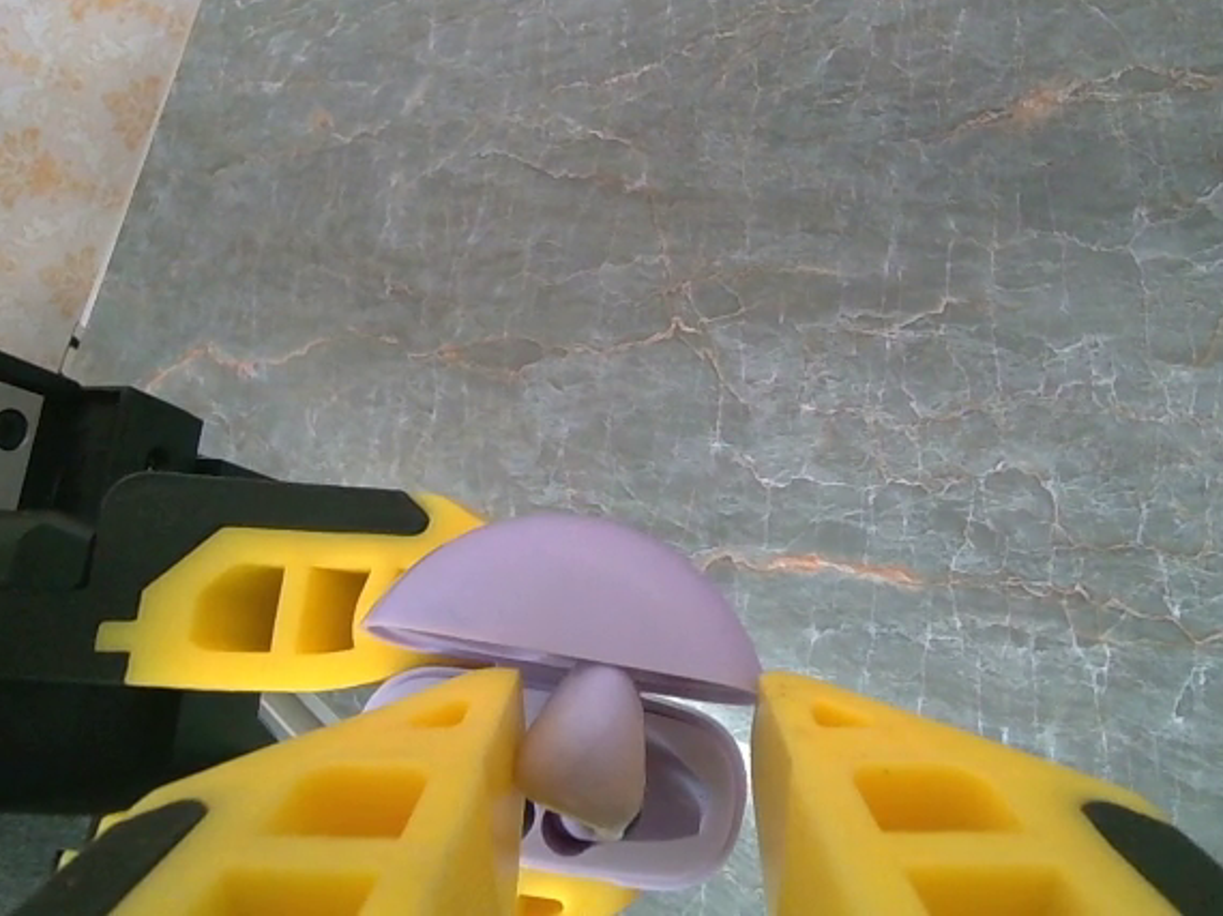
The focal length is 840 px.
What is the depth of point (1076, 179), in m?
0.28
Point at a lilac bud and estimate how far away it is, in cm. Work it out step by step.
Location: (584, 741)
Opposite edges: (560, 814), (629, 680)
Apparent size = √((629 - 560)² + (814 - 680)²) = 151 px
Physical size ≈ 1.5 cm
Depth = focal length · physical size / apparent size = 840 · 1.5 / 151 = 8.3 cm
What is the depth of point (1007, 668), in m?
0.27
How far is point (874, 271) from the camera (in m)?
0.31
